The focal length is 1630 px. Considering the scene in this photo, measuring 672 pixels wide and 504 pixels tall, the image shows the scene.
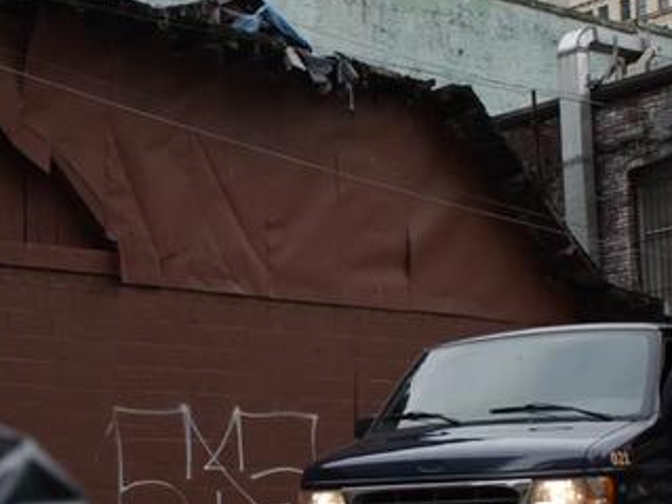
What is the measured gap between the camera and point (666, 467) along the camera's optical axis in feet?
29.7

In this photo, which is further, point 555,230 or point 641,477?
point 555,230

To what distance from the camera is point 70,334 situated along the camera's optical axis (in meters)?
13.2

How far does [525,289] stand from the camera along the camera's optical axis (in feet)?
57.2

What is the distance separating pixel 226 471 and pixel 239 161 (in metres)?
2.88

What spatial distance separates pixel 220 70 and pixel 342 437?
3556mm

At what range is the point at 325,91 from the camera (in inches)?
617

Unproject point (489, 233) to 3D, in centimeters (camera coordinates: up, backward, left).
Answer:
(20, -1714, -159)

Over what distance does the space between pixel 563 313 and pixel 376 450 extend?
883 cm

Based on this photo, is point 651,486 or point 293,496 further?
point 293,496

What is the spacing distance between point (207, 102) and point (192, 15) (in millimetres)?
786

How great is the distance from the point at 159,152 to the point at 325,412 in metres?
2.86

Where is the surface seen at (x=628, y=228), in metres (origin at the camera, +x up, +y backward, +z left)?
(0.34, -24.35, -4.29)

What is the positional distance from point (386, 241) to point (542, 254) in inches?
85.0

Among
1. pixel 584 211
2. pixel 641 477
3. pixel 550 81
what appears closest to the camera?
pixel 641 477

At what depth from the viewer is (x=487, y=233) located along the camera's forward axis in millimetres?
17125

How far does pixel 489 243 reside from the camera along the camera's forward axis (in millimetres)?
17109

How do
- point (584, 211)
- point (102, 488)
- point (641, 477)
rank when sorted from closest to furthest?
point (641, 477) → point (102, 488) → point (584, 211)

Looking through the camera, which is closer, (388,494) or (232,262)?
(388,494)

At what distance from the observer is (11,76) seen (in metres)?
13.3

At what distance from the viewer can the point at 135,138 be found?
1412 centimetres

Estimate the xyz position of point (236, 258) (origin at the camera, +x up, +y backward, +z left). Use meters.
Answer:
(-0.06, -14.62, 0.89)

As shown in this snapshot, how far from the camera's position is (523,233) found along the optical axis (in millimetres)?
17338
